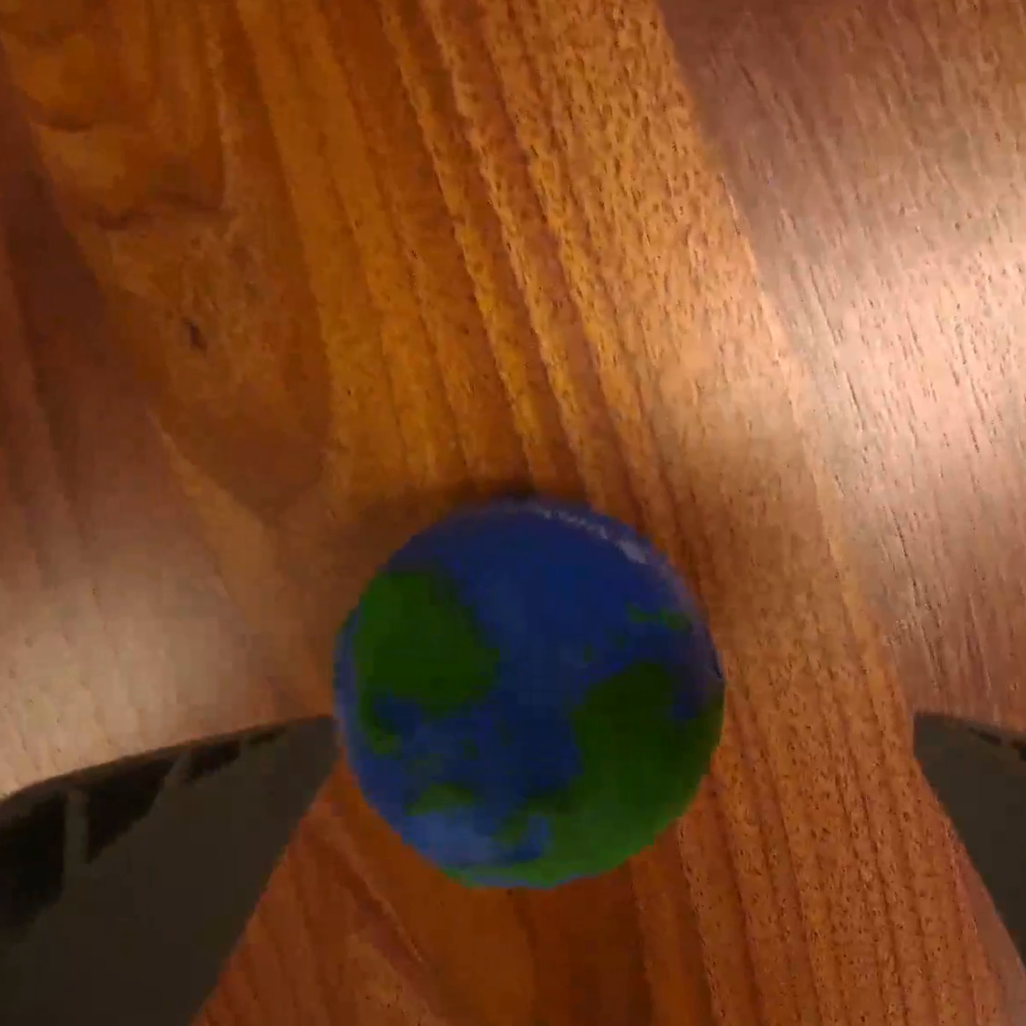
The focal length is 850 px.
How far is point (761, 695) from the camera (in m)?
0.18
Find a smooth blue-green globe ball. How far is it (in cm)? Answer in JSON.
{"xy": [527, 661], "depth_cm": 11.8}
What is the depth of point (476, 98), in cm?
15.9
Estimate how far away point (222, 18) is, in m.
0.15
